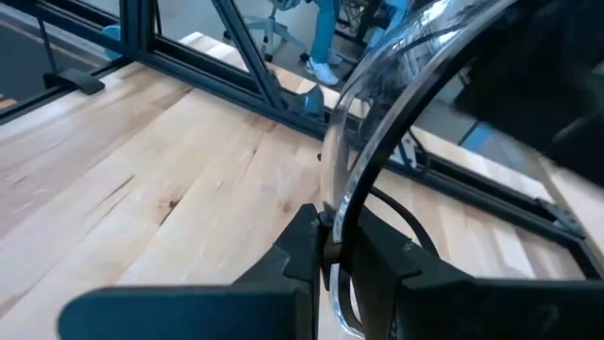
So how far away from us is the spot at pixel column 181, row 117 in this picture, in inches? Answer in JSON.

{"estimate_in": 15.6}

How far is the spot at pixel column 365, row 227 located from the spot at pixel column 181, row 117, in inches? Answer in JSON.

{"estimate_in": 14.3}

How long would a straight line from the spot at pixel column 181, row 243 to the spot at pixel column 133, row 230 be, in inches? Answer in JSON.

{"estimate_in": 1.6}

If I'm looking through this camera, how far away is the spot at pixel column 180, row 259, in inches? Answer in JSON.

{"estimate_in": 10.2}

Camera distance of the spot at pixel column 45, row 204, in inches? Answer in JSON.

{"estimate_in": 10.0}

